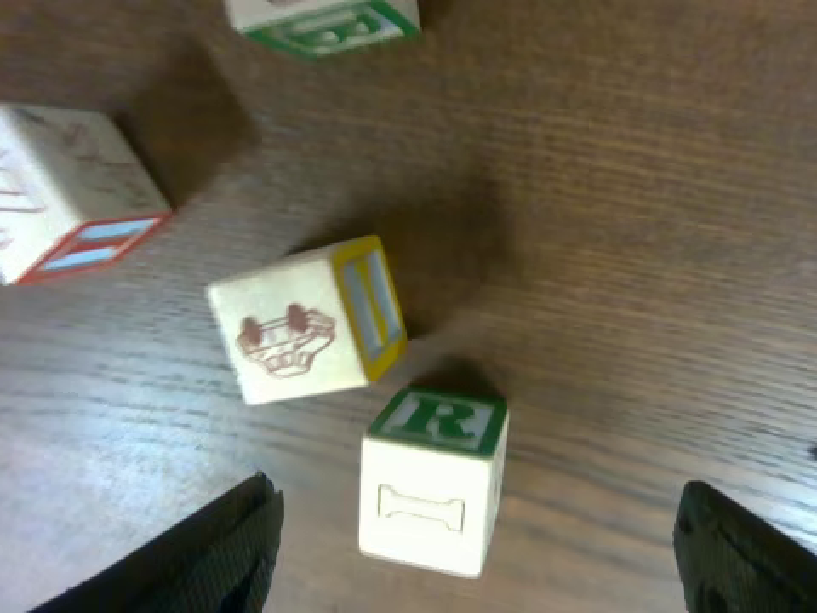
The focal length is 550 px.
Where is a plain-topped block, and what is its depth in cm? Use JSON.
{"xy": [307, 312], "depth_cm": 11.6}
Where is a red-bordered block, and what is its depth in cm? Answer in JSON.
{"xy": [99, 240], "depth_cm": 13.6}
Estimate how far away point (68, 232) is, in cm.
12.2
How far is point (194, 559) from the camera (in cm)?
6.8
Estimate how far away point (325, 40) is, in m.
0.12
